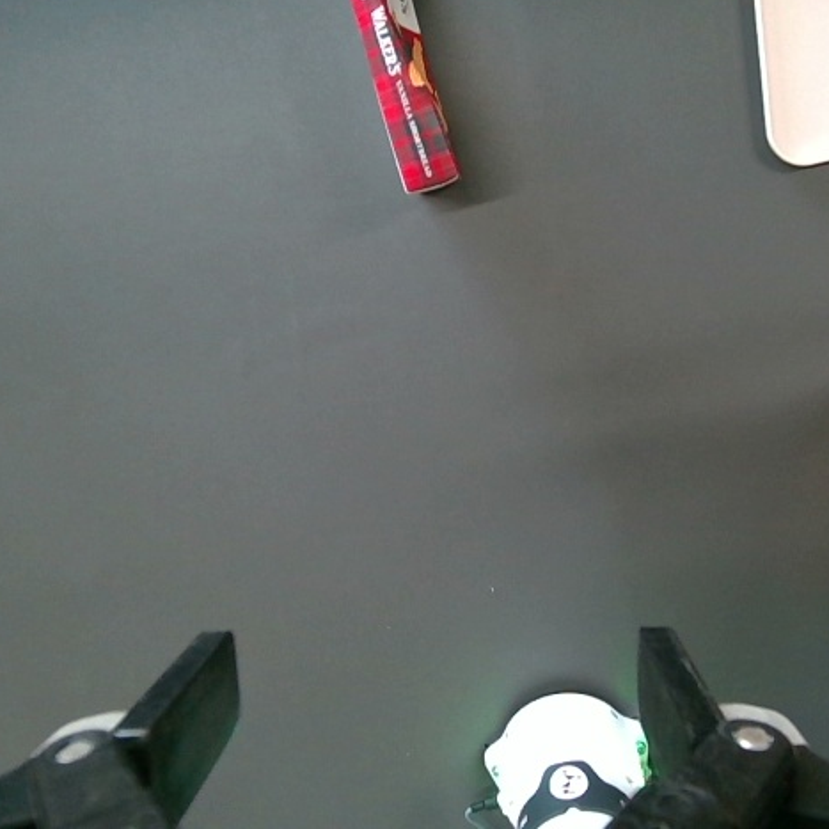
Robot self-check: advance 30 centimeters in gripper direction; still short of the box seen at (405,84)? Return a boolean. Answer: True
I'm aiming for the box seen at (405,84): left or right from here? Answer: Left
